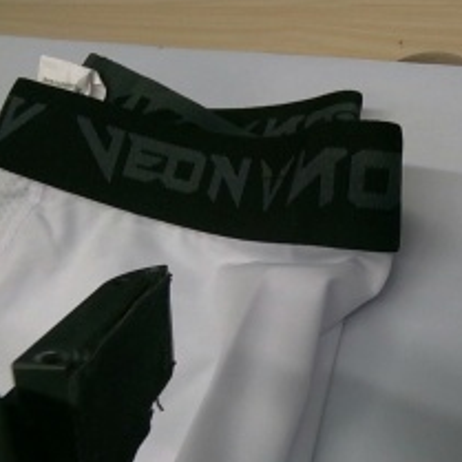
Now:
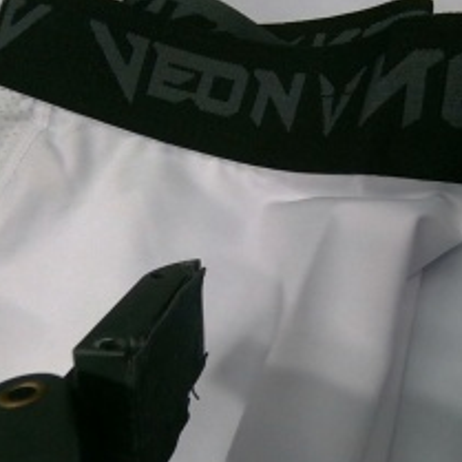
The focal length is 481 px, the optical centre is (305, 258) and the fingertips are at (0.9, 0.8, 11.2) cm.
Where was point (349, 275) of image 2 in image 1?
[274, 327]
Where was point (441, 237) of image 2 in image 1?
[353, 295]
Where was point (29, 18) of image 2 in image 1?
[27, 114]
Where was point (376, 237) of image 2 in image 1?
[300, 296]
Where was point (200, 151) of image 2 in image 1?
[166, 221]
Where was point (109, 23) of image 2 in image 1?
[92, 117]
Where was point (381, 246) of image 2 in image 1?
[303, 304]
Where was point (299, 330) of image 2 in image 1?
[233, 372]
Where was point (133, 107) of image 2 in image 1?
[111, 185]
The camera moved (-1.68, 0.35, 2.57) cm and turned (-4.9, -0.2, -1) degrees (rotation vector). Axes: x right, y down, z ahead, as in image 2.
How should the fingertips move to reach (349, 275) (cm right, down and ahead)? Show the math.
Same point in image 1: (274, 327)
Lens distortion: small
Without the rotation = (274, 327) rotated by (4.9, 0.2, 1) degrees = (275, 285)
Disparity in x = 275 - 349 = -74 px
Pixels from centre = 275 - 305 = -30 px
Depth = (focal length * move right - pixels from centre * move ahead) / disparity = (481 * (-1.68) - (-30) * 2.57) / (-74) = (-808.08 - (-77.1)) / (-74) = -730.98 / (-74) = 9.9 cm
Right of the camera = (x - centre x) * depth / focal length = (349 - 305) * 9.9 / 481 = 0.9 cm
Down from the camera = (y - centre y) * depth / focal length = (275 - 258) * 9.9 / 481 = 0.3 cm
Offset = (right, down, depth) - fingertips = (0.9, 0.3, 9.9) - (0.9, 0.8, 11.2) = (0.0, -0.5, -1.3) cm
Is that point where the fingertips would close? yes
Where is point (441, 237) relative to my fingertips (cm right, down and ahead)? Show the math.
Same point in image 1: (353, 295)
Lens distortion: small
Without the rotation = (353, 295) rotated by (4.9, 0.2, 1) degrees = (354, 255)
Disparity in x = 354 - 441 = -87 px
Pixels from centre = 354 - 305 = 49 px
Depth = (focal length * move right - pixels from centre * move ahead) / disparity = (481 * (-1.68) - 49 * 2.57) / (-87) = (-808.08 - 125.93) / (-87) = -934.01 / (-87) = 10.7 cm
Right of the camera = (x - centre x) * depth / focal length = (441 - 305) * 10.7 / 481 = 3.0 cm
Down from the camera = (y - centre y) * depth / focal length = (237 - 258) * 10.7 / 481 = -0.5 cm
Offset = (right, down, depth) - fingertips = (3.0, -0.5, 10.7) - (0.9, 0.8, 11.2) = (2.1, -1.3, -0.5) cm
Is that point where the fingertips would close? maybe
